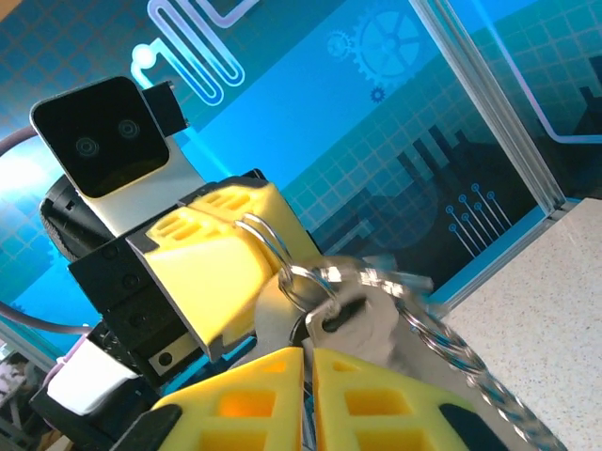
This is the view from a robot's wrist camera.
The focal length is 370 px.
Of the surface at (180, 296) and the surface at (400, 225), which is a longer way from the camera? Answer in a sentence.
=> Depth comparison of the surface at (180, 296) and the surface at (400, 225): the farther is the surface at (400, 225).
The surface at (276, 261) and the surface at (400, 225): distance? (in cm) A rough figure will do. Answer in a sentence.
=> Measured in 3D, the distance from the surface at (276, 261) to the surface at (400, 225) is 74 cm.
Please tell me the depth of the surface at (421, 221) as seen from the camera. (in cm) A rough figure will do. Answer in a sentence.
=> From the lens, the surface at (421, 221) is about 81 cm away.
